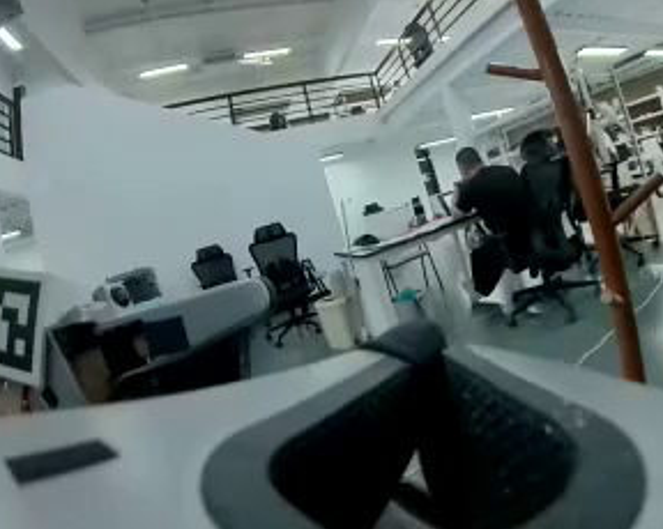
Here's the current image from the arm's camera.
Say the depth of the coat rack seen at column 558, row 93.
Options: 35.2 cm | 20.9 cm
35.2 cm

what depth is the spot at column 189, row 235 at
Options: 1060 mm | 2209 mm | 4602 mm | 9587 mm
4602 mm

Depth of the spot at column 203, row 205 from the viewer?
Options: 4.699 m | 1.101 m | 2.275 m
4.699 m

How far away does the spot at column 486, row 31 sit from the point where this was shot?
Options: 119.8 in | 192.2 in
119.8 in

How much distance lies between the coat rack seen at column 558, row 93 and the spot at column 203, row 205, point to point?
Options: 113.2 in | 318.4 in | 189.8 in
189.8 in

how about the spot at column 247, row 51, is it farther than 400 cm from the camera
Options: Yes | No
Yes

